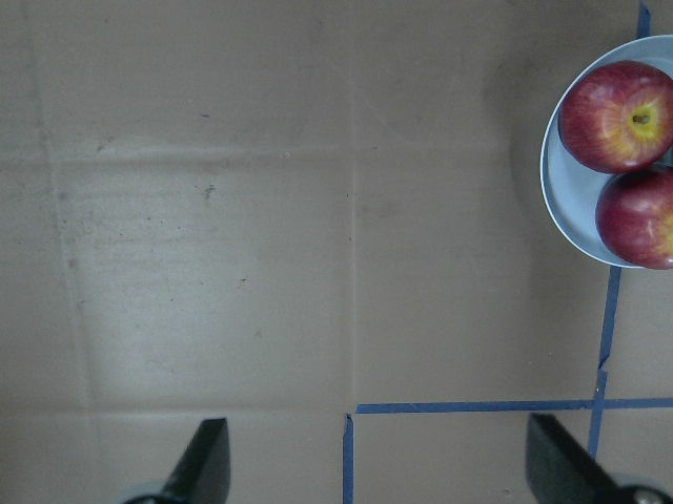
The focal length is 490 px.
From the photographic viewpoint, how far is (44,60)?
384 mm

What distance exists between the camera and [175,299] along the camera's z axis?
1.411 feet

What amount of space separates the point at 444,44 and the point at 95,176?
30.6cm

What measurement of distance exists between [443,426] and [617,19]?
38.1 centimetres

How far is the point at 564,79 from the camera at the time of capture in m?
0.393

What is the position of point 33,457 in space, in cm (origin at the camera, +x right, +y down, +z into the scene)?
(-29.9, 20.2, 46.6)

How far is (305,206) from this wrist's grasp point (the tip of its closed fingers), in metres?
0.276

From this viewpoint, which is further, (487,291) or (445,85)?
(487,291)

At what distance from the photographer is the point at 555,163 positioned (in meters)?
0.401

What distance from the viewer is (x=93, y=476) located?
0.471 metres

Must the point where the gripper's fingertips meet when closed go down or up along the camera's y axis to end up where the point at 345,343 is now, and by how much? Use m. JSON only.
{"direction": "down", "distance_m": 0.027}

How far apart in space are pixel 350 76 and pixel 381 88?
27 mm

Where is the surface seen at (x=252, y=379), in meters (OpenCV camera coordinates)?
(-0.083, 0.121, 0.449)

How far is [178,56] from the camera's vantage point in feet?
1.265

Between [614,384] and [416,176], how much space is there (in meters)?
0.274

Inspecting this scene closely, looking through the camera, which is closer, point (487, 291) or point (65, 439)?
point (487, 291)

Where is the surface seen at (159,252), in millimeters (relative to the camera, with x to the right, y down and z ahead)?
(-159, 3, 420)

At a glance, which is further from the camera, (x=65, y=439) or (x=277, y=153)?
(x=65, y=439)

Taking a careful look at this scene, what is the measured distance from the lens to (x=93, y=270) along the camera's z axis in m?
0.423

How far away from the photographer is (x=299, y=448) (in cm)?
46.7

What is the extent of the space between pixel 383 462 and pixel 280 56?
1.252ft

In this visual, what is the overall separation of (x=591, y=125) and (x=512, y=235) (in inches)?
4.49

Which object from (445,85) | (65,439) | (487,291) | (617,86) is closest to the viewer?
(617,86)

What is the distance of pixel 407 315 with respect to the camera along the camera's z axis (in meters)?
0.437

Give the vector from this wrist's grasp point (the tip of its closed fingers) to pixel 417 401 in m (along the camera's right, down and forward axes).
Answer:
(0.060, 0.084, 0.297)

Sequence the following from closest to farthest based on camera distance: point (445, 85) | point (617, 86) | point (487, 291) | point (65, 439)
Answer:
point (617, 86)
point (445, 85)
point (487, 291)
point (65, 439)

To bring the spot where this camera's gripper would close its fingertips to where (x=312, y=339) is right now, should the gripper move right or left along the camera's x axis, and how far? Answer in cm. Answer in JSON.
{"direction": "left", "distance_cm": 3.8}
